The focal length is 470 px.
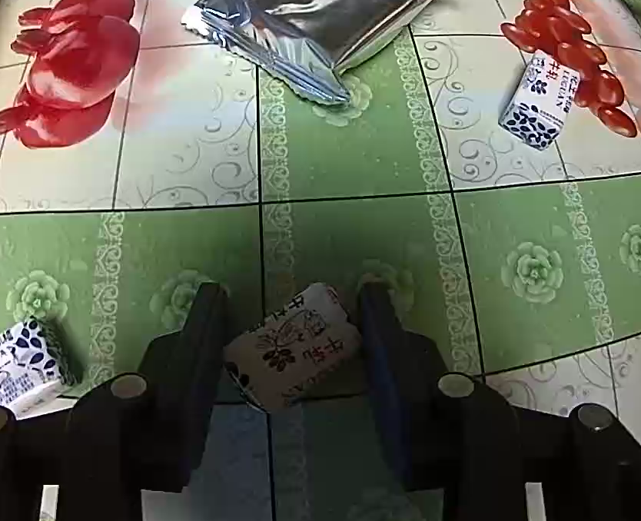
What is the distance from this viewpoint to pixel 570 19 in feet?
0.59

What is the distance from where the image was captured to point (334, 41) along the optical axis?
13.4cm

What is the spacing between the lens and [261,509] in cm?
11.3

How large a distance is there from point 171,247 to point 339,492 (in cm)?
8.4

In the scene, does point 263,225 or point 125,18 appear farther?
point 125,18

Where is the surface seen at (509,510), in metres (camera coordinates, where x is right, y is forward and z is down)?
(0.026, 0.056, 0.036)

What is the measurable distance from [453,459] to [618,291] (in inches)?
4.10

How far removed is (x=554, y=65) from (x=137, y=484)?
0.17 meters

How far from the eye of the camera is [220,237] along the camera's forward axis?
136 mm

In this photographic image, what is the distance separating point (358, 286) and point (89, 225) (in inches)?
3.27

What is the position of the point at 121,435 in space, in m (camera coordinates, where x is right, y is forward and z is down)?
(-0.031, 0.069, 0.030)

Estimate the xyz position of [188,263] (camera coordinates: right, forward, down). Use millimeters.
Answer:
(-38, 133, 2)

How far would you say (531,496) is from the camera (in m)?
0.12

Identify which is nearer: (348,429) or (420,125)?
(348,429)

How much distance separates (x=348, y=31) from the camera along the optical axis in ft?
0.44

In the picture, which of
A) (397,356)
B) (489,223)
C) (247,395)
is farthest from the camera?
(489,223)

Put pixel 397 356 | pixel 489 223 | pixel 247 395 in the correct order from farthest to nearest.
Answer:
pixel 489 223 > pixel 247 395 > pixel 397 356

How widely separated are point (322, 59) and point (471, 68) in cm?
6.6

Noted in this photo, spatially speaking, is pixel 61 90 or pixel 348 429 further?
pixel 61 90

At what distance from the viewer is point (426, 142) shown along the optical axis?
0.496 ft

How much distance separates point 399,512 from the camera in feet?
0.38

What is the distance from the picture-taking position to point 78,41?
156 millimetres

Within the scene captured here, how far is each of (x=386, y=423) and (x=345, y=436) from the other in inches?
1.48
